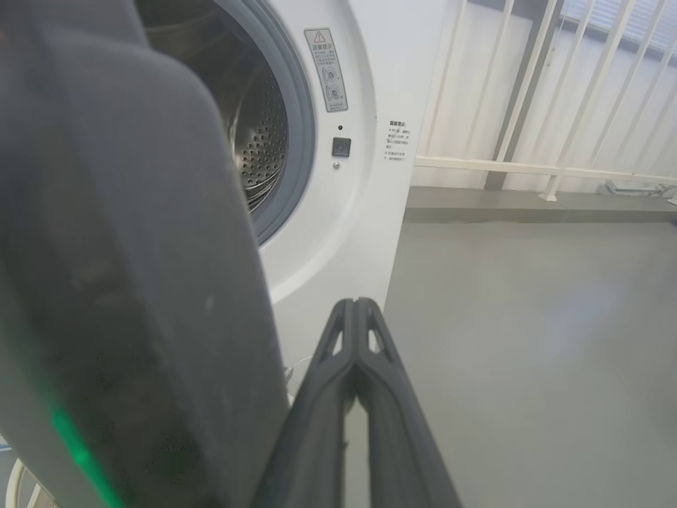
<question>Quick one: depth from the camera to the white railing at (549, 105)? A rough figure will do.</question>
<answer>About 129 cm.</answer>
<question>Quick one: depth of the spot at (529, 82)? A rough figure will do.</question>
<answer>About 125 cm.</answer>
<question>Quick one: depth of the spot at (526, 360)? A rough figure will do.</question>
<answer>About 75 cm.</answer>
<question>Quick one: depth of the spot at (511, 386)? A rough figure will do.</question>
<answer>About 69 cm.</answer>
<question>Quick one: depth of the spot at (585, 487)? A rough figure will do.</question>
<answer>About 52 cm.</answer>
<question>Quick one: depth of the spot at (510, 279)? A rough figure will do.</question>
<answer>About 106 cm.</answer>
